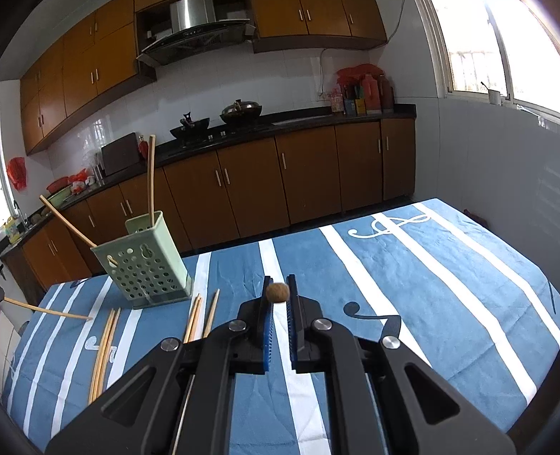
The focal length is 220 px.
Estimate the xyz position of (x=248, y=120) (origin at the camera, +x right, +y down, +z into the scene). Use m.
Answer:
(-0.233, -0.792, 1.485)

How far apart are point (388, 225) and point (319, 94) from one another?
5.911 feet

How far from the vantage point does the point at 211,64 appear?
1468 mm

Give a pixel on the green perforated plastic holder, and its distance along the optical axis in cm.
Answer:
[145,269], 29.6 cm

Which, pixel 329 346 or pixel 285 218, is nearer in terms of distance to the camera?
pixel 329 346

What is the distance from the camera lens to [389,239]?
1.300 feet

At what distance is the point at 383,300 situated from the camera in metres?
0.28

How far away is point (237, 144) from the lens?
1320 millimetres

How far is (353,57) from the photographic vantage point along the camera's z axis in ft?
5.25

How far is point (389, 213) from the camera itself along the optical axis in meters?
0.48

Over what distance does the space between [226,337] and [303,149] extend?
1.46 meters

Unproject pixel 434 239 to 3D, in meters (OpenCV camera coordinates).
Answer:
(0.311, 0.025, 0.364)

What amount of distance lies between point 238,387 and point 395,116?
1847 mm

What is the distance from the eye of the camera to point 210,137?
145.1cm

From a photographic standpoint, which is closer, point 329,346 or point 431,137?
point 329,346

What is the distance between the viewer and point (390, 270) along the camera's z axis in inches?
12.86

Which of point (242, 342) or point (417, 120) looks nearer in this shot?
point (242, 342)

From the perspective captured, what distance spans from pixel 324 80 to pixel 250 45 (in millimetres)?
762
